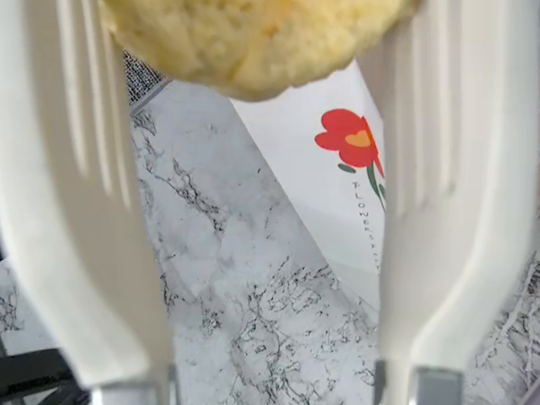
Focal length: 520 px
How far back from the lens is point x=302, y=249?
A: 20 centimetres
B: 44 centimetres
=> B
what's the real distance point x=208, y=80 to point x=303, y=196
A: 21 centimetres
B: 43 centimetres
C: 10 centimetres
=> A
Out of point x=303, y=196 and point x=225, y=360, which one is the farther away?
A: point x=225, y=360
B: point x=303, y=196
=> A
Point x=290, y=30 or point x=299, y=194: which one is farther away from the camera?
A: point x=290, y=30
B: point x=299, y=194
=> B
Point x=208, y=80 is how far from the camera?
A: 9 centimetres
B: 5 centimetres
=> A
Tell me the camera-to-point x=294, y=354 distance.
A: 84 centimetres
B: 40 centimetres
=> B
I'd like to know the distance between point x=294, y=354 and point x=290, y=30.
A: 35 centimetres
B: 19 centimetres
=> A
